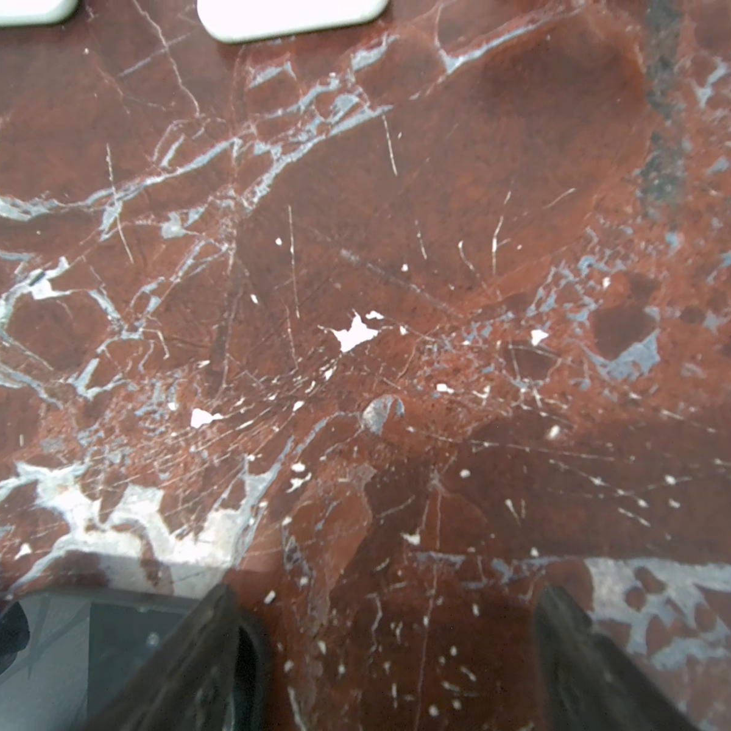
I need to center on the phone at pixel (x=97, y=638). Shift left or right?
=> For the phone at pixel (x=97, y=638), it's left.
